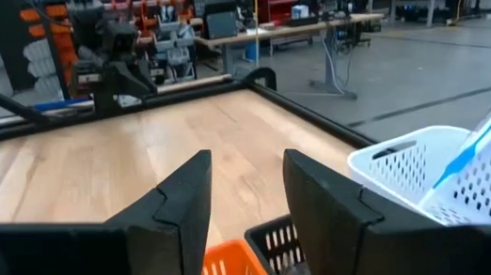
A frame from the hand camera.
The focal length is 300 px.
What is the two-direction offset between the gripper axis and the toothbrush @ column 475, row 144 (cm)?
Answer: right by 23.8; down by 7.7
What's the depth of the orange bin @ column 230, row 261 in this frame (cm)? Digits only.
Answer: 23.9
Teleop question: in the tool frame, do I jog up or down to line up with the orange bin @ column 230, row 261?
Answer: down
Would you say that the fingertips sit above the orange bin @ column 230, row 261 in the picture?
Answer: yes
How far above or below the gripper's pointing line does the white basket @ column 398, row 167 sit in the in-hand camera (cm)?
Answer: down by 11.3
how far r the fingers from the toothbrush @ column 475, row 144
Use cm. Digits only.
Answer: 29.9
